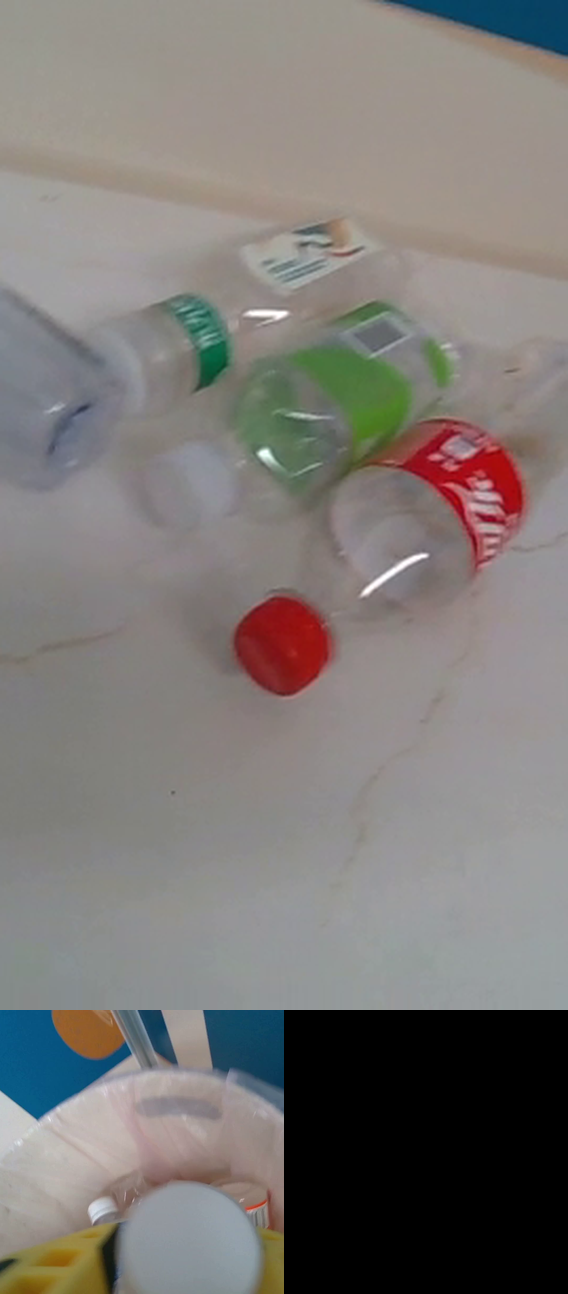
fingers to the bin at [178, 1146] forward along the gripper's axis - 18.2 centimeters
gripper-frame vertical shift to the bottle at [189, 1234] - 2.3 centimeters up
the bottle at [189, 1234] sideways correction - 0.2 centimeters to the right
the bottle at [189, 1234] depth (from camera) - 6.4 centimeters
